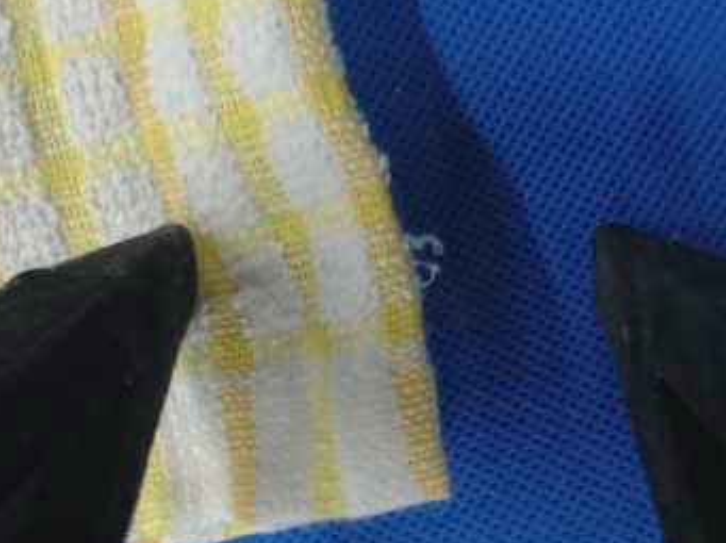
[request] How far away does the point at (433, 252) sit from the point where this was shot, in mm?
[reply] Approximately 173 millimetres.
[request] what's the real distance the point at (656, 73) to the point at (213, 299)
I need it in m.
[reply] About 0.060 metres, straight-line.
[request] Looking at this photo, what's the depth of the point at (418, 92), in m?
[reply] The depth is 0.172 metres.
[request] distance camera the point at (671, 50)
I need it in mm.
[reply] Roughly 166 millimetres.
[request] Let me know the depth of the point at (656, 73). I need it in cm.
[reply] Estimated at 16.6 centimetres.
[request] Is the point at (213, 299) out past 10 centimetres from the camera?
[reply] Yes
